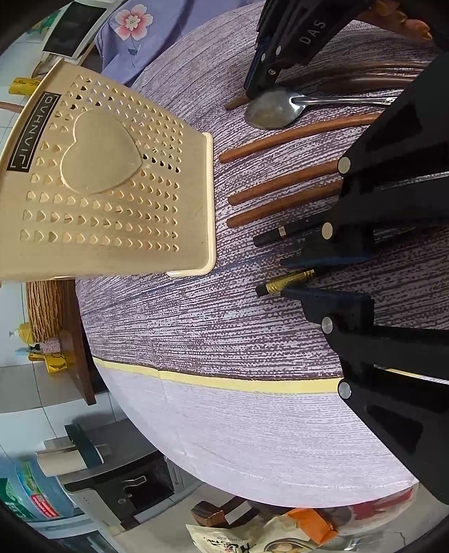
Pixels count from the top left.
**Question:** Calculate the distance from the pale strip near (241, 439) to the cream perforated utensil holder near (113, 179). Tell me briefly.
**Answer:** Approximately 21.9 cm.

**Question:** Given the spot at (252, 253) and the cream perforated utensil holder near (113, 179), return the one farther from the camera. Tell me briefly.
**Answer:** Looks like the spot at (252, 253).

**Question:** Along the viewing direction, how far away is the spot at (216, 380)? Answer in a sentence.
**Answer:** I'd say 16.5 cm.

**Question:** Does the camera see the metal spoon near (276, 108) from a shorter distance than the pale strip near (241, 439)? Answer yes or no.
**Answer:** Yes.

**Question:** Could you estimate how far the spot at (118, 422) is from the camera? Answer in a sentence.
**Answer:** It's about 66.9 cm away.

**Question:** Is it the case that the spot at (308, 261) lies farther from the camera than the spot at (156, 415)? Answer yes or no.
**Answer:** No.

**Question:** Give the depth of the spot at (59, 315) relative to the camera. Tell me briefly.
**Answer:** Looks like 54.7 cm.

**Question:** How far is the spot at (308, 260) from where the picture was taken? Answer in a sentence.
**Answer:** It's 8.9 cm away.

